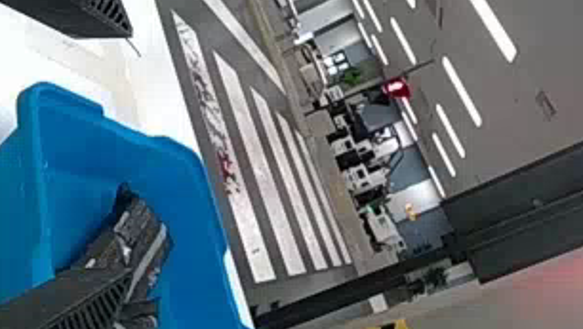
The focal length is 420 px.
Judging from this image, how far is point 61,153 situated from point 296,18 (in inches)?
296.17

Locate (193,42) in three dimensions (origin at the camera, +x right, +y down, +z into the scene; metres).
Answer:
(-0.835, -1.036, 3.455)

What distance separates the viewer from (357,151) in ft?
26.41

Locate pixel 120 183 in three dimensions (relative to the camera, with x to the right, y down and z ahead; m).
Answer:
(-0.178, 0.020, 0.427)

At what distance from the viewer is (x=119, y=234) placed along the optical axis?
0.35 metres

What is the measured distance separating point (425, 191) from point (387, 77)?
2.48 m

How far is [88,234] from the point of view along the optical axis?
368 millimetres

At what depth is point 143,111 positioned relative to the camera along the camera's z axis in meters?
0.56

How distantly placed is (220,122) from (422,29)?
4.79 metres

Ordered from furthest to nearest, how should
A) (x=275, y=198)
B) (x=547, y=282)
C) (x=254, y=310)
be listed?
(x=275, y=198) → (x=254, y=310) → (x=547, y=282)

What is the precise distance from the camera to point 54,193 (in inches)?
13.63

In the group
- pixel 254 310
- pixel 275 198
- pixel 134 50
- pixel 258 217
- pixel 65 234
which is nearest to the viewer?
pixel 65 234

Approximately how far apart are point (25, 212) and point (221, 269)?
23.1 cm

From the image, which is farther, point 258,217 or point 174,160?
point 258,217

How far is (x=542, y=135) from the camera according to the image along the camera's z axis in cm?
443.9

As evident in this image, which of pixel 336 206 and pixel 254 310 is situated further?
pixel 336 206

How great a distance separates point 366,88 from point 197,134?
5079 mm

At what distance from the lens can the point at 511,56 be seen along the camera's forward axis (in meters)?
4.25

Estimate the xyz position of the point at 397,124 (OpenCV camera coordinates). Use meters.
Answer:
(1.992, -0.764, 7.865)

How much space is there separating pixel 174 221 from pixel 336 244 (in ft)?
18.24

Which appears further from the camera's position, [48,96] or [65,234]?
[65,234]

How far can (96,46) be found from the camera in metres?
0.51

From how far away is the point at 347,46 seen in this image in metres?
7.48
